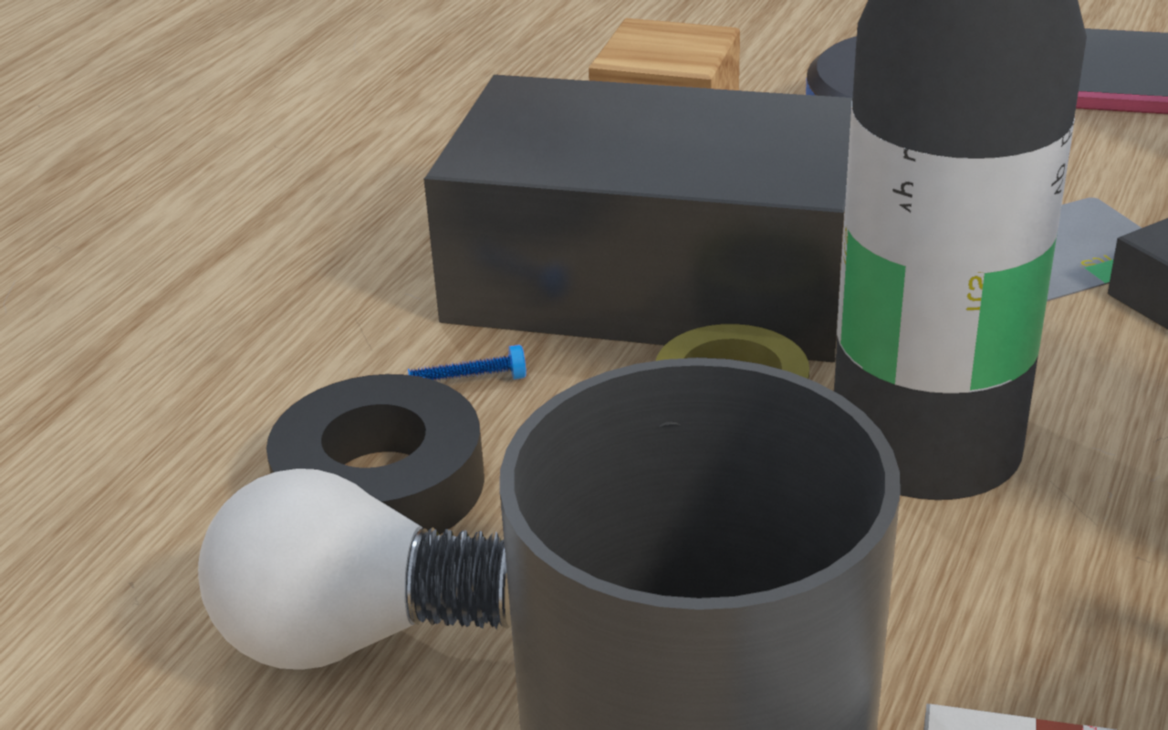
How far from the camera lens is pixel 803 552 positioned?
1.243 ft

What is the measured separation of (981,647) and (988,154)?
13.2 centimetres

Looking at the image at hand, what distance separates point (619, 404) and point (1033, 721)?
116 mm

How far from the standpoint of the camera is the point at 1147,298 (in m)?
0.550

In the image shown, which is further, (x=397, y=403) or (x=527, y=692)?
(x=397, y=403)

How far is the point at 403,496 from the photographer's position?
0.458 metres

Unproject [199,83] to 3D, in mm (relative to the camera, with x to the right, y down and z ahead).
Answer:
(-182, -133, 748)

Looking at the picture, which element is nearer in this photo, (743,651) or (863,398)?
(743,651)

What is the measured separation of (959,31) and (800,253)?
5.14 inches

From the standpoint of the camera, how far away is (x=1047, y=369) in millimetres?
531

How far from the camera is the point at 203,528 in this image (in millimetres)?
480

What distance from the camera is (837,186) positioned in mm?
518

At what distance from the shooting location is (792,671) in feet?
1.016

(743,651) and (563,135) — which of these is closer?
(743,651)

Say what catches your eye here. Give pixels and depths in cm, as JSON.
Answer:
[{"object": "bolt", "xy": [481, 367], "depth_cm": 53.3}, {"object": "box", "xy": [641, 212], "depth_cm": 52.2}]

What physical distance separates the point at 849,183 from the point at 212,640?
0.220 meters

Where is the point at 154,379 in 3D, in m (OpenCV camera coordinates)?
(-0.148, 0.005, 0.546)

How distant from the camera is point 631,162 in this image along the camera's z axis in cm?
53.7
